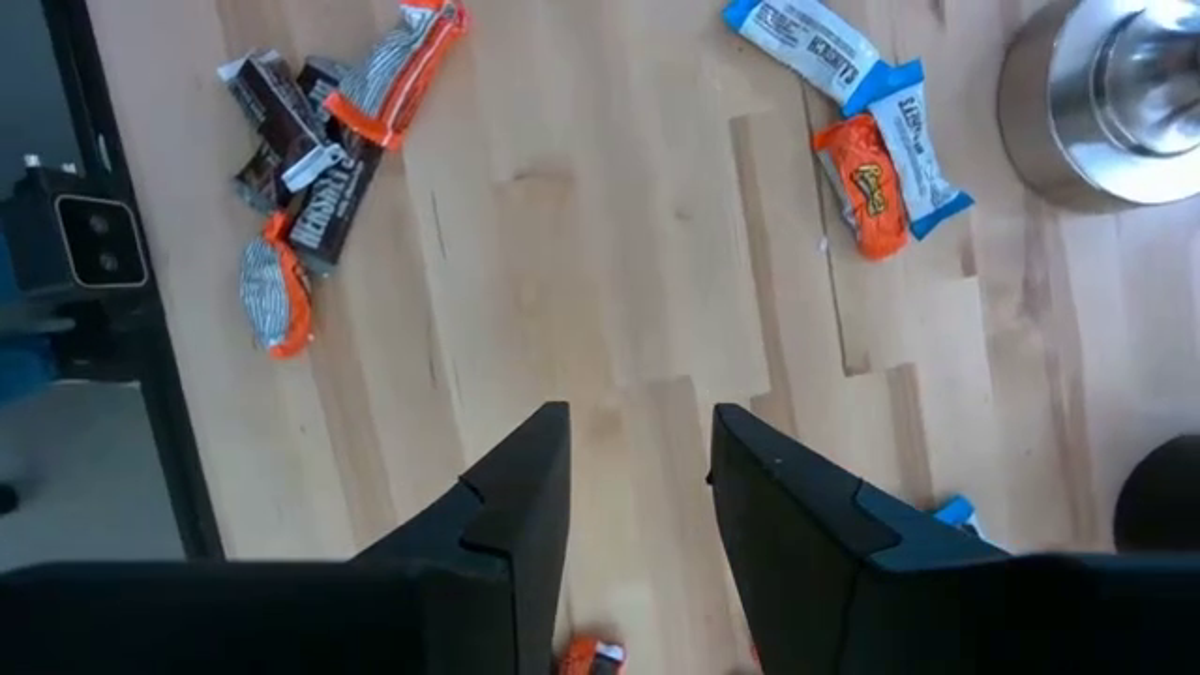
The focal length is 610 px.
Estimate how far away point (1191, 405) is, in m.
0.365
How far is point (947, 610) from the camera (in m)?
0.046
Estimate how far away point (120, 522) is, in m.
0.332
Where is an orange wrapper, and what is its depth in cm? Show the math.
Pixel: (852, 149)
Edges: (840, 124), (895, 252)
Size in the image = √((895 − 840)² + (252 − 124)²) = 139 px
Real size ≈ 7.5 cm
Distance = focal length × real size ÷ size in the image = 610 × 7.5 ÷ 139 = 32.9 cm
